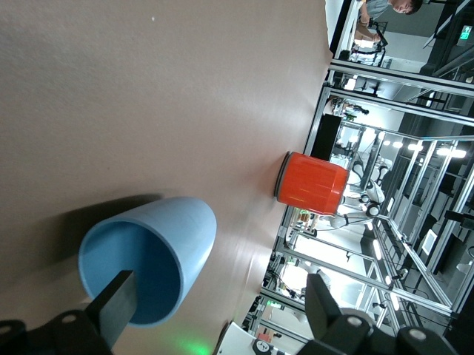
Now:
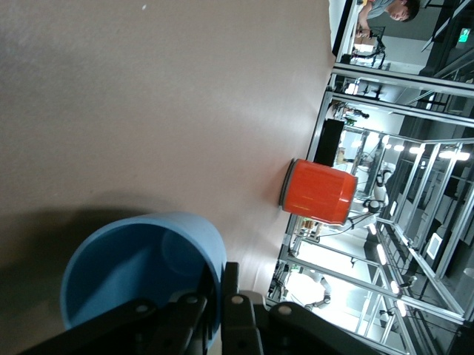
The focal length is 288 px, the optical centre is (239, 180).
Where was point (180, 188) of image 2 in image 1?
[179, 171]
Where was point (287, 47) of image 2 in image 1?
[282, 46]
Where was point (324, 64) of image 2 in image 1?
[320, 61]
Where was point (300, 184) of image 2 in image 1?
[294, 176]
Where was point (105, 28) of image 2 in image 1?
[122, 37]
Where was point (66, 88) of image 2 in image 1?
[92, 85]
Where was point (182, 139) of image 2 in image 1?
[182, 128]
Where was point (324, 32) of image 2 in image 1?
[320, 29]
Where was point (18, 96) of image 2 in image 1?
[59, 91]
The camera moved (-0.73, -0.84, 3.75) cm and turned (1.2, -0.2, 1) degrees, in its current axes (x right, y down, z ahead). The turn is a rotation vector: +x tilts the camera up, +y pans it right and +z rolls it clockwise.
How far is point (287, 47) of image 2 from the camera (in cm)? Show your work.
Match in image 1: (282, 46)
Lens distortion: small
Without the rotation = (282, 46) rotated by (-1.2, 0.2, -1) degrees = (280, 52)
Parallax in x = 280 − 287 = -7 px, too small to triangulate
Depth by eye ≈ 49.0 cm
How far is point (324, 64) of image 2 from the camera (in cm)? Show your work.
Match in image 1: (320, 61)
Lens distortion: small
Without the rotation = (320, 61) rotated by (-1.2, 0.2, -1) degrees = (318, 67)
Parallax in x = 318 − 324 = -6 px, too small to triangulate
Depth by eye ≈ 100.5 cm
